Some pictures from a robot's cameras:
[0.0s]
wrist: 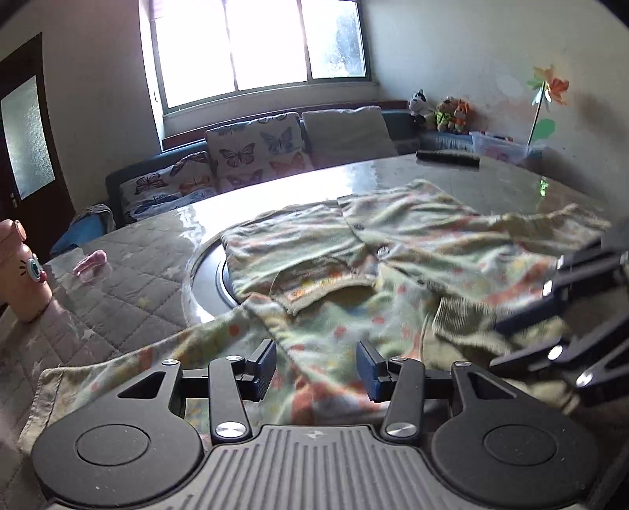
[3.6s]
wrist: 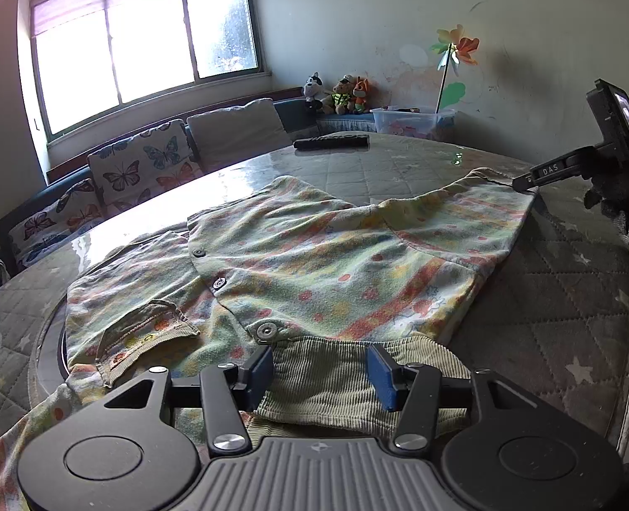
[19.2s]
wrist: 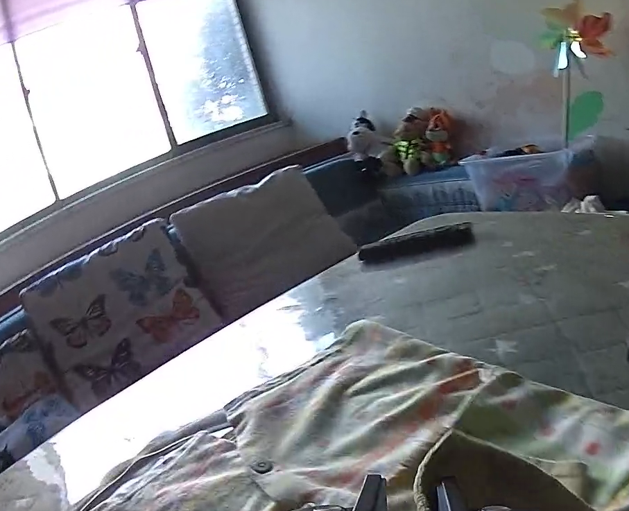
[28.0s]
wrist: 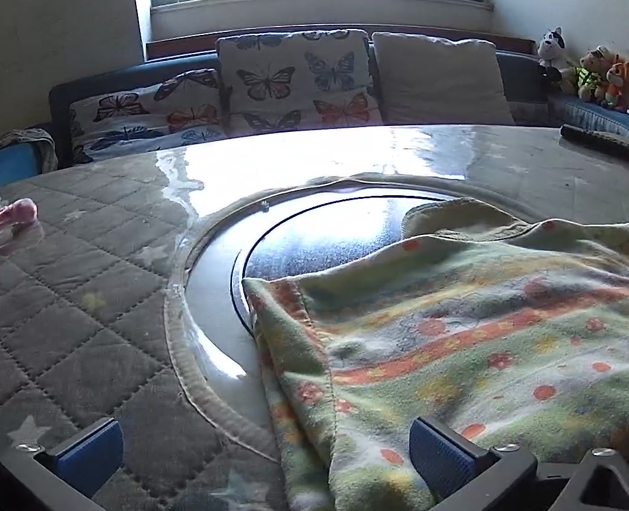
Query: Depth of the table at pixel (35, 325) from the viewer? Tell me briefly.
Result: The table at pixel (35, 325) sits about 23.9cm away.
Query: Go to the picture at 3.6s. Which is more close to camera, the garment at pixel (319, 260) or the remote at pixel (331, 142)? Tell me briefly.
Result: The closer one is the garment.
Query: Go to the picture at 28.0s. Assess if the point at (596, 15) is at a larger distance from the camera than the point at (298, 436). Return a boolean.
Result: true
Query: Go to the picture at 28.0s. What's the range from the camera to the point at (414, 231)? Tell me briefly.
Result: Close to 30.5cm.
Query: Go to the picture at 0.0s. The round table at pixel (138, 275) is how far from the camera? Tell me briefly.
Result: 34.3cm.
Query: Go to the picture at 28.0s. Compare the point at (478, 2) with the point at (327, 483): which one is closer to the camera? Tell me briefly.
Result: Should be the point at (327, 483).
